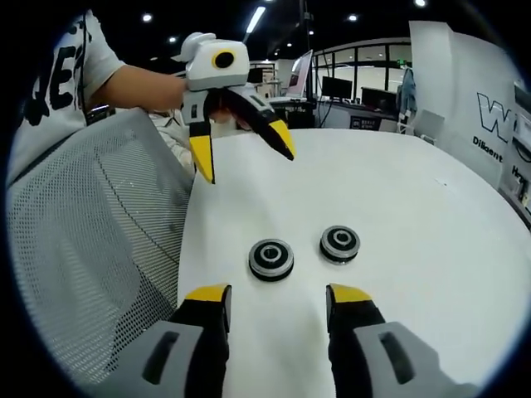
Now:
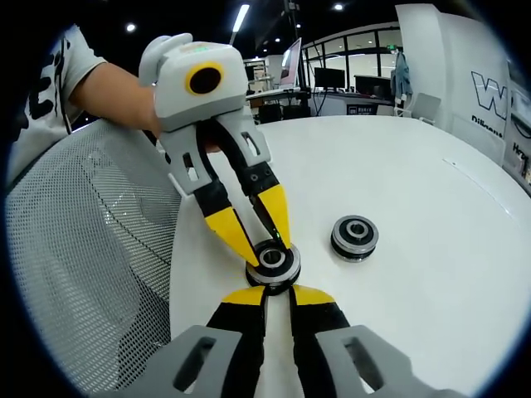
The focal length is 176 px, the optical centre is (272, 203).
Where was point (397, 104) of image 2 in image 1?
[400, 120]
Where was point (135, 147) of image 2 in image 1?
[149, 143]
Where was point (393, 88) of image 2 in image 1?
[398, 103]
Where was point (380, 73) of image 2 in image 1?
[387, 87]
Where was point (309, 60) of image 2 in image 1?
[318, 67]
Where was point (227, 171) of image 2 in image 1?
[233, 174]
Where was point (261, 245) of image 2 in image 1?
[263, 242]
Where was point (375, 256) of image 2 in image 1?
[356, 261]
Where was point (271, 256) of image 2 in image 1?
[270, 252]
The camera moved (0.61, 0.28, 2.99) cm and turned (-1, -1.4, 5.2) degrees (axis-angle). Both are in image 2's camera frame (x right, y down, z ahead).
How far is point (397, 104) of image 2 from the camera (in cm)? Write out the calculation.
Same point in image 1: (400, 120)
Lens distortion: too large to triangulate
Depth ≈ 159.0 cm
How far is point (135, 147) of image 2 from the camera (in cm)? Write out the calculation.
Same point in image 1: (149, 143)
Lens distortion: too large to triangulate
Depth ≈ 20.4 cm
